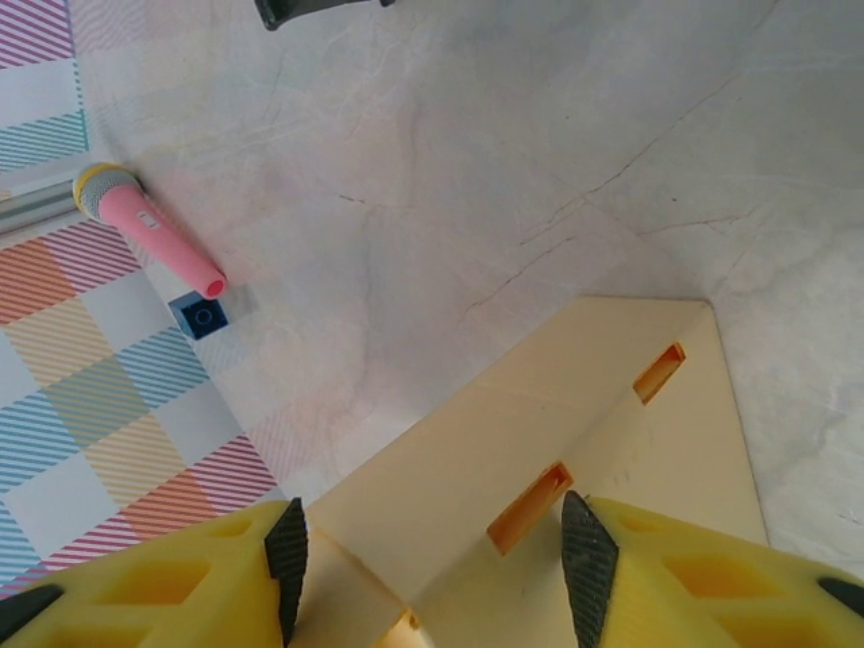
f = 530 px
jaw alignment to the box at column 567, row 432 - right: 2.7 cm; up: 0.5 cm
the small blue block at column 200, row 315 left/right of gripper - left
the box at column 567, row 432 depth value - 10.9 cm
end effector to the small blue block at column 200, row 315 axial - 34.8 cm
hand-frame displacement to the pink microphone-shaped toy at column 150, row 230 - left: 22.3 cm; down: 4.5 cm; forward: 34.3 cm
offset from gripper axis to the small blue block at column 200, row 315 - left: 19.9 cm; down: 12.2 cm
